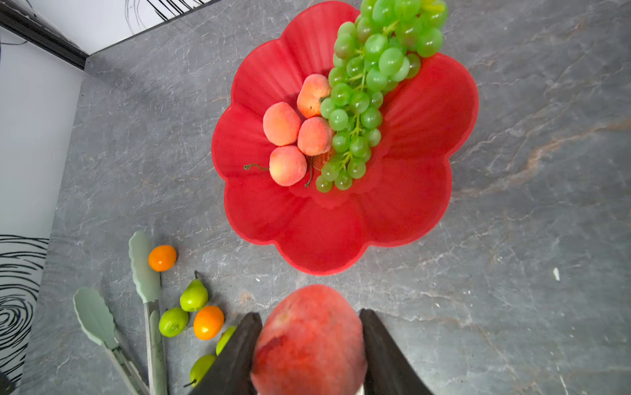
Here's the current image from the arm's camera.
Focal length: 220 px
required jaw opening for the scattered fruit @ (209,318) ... 33 mm
